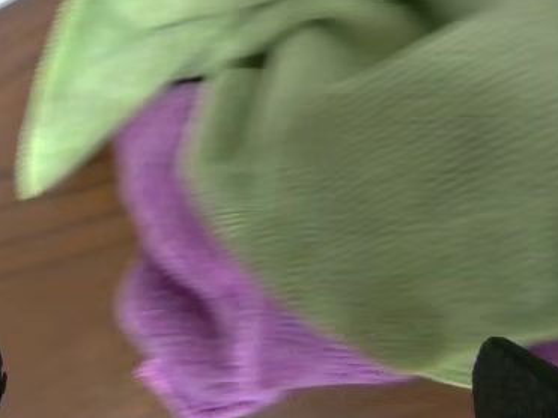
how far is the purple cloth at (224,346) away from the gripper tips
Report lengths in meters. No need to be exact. 0.07
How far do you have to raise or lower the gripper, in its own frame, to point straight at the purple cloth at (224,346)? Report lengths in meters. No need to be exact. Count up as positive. -0.04
